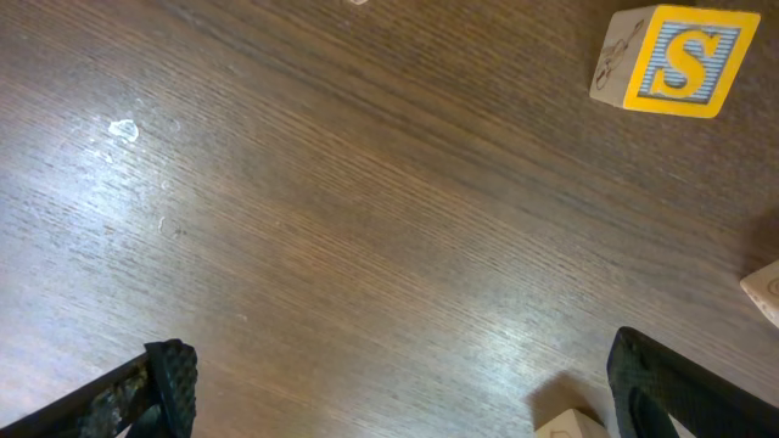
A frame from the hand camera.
### Suppose a radar at the camera lens pinged once. Would the echo off the wooden cube at pixel x=761, y=281 arrive before the echo off the block at pixel x=674, y=46?
no

### To approach the block at pixel x=674, y=46 from its side facing toward the gripper, should you come in from the right or left, in the camera's view?
left

### Which side of the image, right or left, is farther from the wooden cube at pixel x=761, y=281?
left

### The block at pixel x=674, y=46 would fall on which page of a book spread, right or left, if the image is printed mirrored?
left

### Considering only the block at pixel x=674, y=46 and the wooden cube at pixel x=761, y=281, is the block at pixel x=674, y=46 in the foreground or the background?
the foreground

